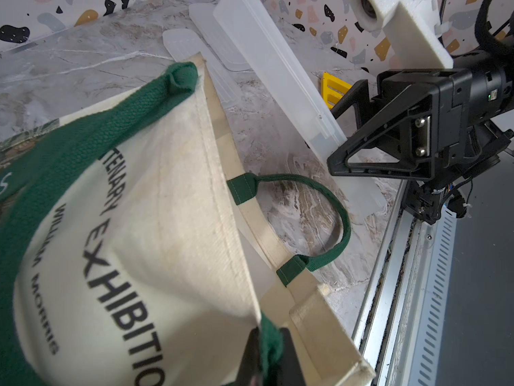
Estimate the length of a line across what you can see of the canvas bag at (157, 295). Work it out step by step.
Physical size ≈ 25.6 cm
Edge pixels: (32, 365), (273, 231)
Size in pixels = √((273 − 32)² + (365 − 231)²) = 276 px
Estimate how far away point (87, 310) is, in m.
0.10
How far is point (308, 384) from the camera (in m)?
0.16
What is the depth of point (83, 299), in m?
0.10
